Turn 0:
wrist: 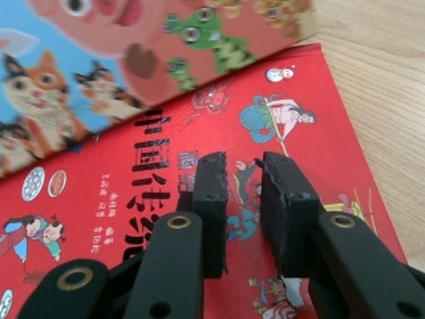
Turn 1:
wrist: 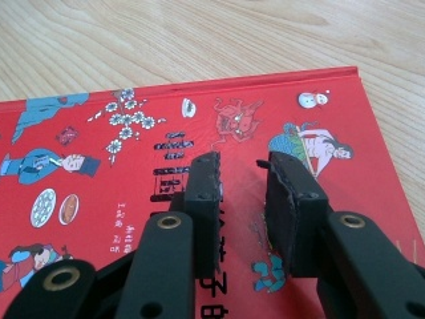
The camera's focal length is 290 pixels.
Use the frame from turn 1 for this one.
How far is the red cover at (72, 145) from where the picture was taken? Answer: about 14.0 cm
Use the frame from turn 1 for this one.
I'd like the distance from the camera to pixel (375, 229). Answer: about 6.4 cm
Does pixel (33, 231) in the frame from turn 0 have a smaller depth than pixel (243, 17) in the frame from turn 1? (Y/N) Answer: Y
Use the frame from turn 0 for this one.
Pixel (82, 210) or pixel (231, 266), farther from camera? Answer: pixel (82, 210)
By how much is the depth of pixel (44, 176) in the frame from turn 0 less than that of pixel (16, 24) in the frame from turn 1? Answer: 9.1 cm
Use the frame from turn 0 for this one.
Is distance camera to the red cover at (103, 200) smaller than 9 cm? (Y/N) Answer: N
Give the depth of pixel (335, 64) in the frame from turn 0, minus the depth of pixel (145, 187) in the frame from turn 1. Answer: 3.8 cm
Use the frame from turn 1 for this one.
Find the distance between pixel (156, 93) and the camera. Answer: about 15.1 cm
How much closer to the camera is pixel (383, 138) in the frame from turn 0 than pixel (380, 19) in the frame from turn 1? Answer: 4.3 cm
